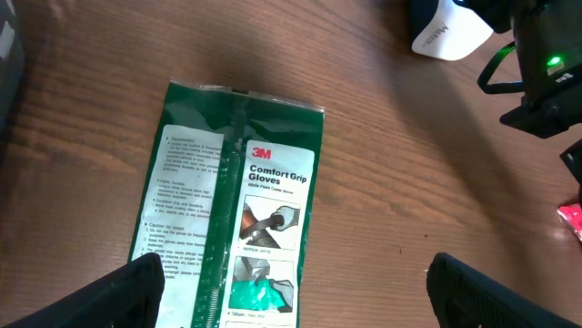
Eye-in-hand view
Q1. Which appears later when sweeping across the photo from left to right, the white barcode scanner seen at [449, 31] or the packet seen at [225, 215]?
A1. the white barcode scanner

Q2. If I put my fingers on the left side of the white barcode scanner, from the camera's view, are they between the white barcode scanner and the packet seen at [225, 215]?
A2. yes

